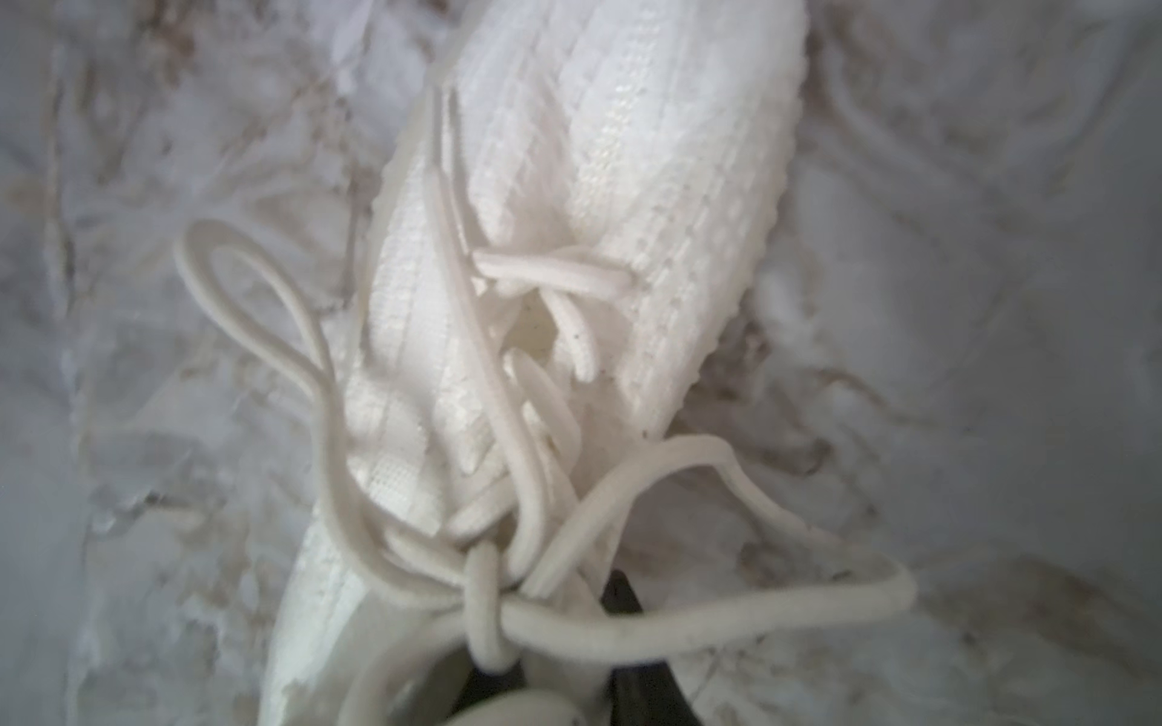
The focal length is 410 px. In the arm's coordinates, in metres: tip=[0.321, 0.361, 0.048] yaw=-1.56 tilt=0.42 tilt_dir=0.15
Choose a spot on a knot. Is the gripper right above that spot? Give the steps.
Knot: pixel (494, 654)
Going straight down, the gripper lands at: (581, 532)
Error right in the picture ≈ -0.008 m
Error up in the picture ≈ 0.015 m, after correcting for the viewing angle (in raw pixels, the point is below the landing spot)
Picture right, in the arm's axes = (cos(yaw), sin(yaw)) = (cos(-1.56), sin(-1.56)) = (0.011, -1.000)
Picture up, in the arm's axes = (-sin(yaw), cos(yaw)) = (1.000, 0.011)
Move = error right · picture right + error up · picture up = -0.008 · (0.011, -1.000) + 0.015 · (1.000, 0.011) = (0.015, 0.008) m
New position = tip + move = (0.321, 0.361) + (0.015, 0.008) = (0.336, 0.369) m
Length of the move = √(0.015² + 0.008²) = 0.017 m
Lined up (within 0.02 m)? 0.017 < 0.02, so yes
